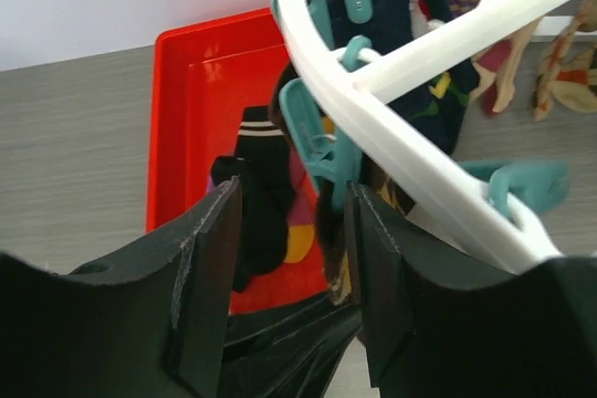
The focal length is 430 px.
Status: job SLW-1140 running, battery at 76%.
<question>In this image, is the teal clip seen at column 309, row 140 less than 5 cm from the tips of the fingers? Return a boolean.</question>
<answer>True</answer>
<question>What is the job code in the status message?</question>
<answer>SLW-1140</answer>
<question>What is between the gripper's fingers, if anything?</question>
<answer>A teal clip and some dark fabric</answer>
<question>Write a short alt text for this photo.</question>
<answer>A robot gripper reaches toward a teal clip on a white drying rack, with dark clothing in a red bin below.</answer>
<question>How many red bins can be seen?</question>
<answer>One</answer>
